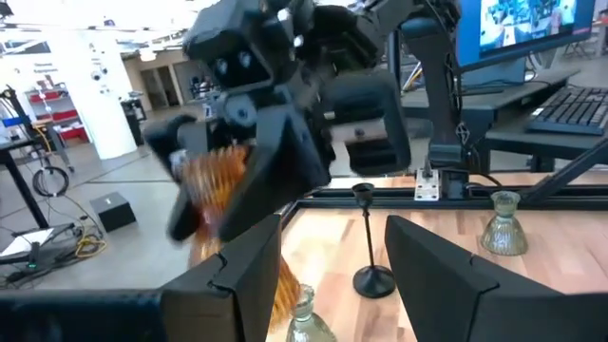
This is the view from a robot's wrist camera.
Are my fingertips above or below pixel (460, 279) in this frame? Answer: above
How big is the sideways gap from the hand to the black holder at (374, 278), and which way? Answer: right by 3.7 in
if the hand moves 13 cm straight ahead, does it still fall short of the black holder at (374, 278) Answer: yep
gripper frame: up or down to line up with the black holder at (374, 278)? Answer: down
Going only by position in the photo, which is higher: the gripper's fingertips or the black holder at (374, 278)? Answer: the gripper's fingertips
